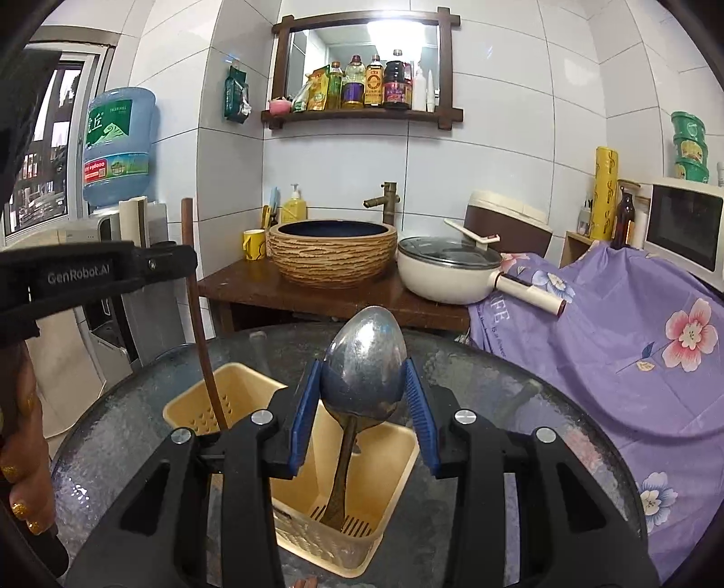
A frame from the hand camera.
<question>Who's closer to the camera, the point at (247, 319) or the point at (399, 516)?</question>
<answer>The point at (399, 516)</answer>
<question>Find the real distance, not the image one, between the point at (441, 504) and the point at (399, 516).</question>
<answer>4.6 cm</answer>
<question>The point at (311, 190) — depth?</question>
<answer>105.1 cm</answer>
<question>From this vantage point, how far off is the point at (354, 215)?</question>
<answer>105.9 cm</answer>
<question>Report the depth value at the point at (412, 217).</question>
<answer>102.1 cm</answer>
<question>Looking at this photo, what's the depth of the point at (249, 388)?</question>
<answer>18.3 cm</answer>
<question>Estimate the camera's range to the point at (441, 504).</question>
<answer>21.5 cm</answer>
